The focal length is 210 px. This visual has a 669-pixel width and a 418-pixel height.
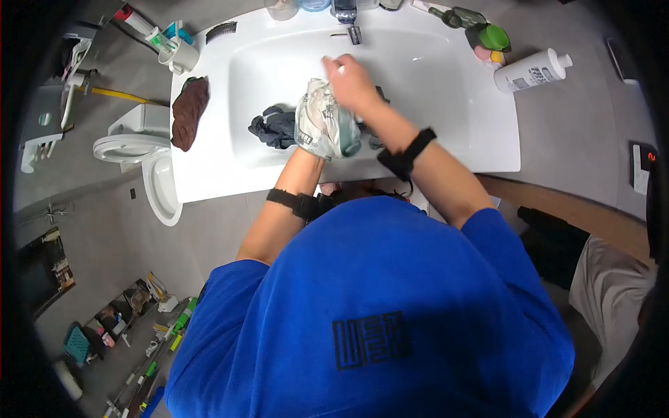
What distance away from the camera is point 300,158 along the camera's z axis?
32.9 cm

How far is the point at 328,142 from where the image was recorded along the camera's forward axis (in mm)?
335

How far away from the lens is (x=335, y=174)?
465mm

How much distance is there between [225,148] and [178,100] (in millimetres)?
199

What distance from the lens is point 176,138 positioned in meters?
0.395

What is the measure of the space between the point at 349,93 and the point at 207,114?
0.393 metres

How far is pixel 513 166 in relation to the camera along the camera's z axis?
0.472 metres

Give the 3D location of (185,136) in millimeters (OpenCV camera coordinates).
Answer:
(-384, -188, 407)

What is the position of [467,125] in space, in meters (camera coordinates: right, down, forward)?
(0.337, -0.226, 0.455)

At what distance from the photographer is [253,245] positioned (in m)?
0.299

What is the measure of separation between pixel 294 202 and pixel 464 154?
1.444 feet

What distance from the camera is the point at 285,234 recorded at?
30.8 centimetres

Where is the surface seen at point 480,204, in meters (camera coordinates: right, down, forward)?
(0.197, -0.011, 0.252)

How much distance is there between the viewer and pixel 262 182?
49.8 centimetres

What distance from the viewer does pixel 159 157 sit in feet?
3.132

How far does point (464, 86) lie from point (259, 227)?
59.3 cm
